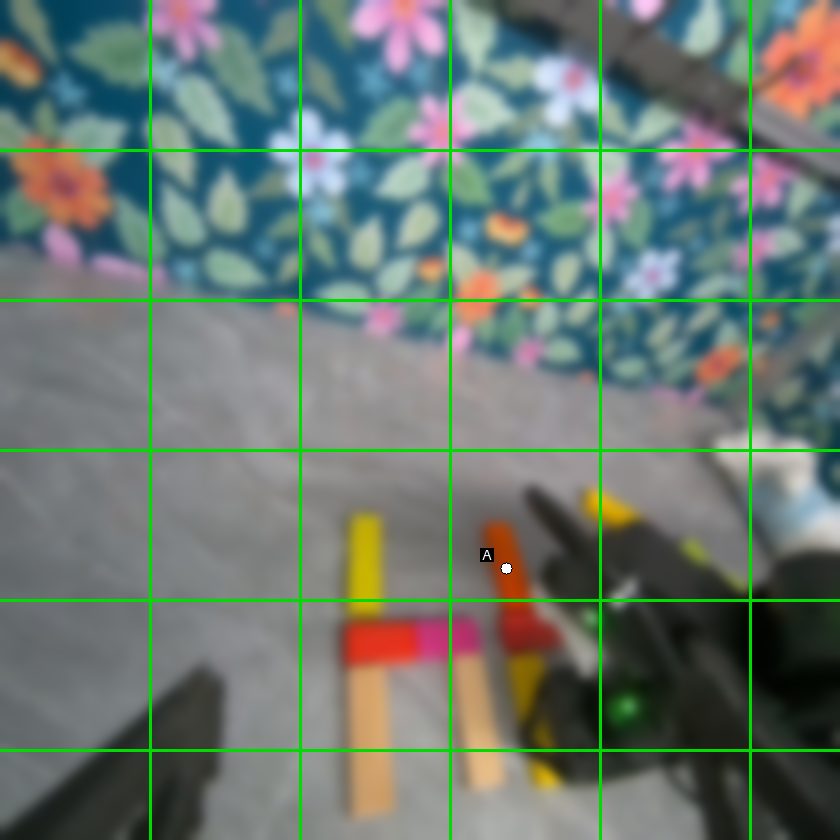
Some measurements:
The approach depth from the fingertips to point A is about 306 mm.
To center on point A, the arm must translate right.
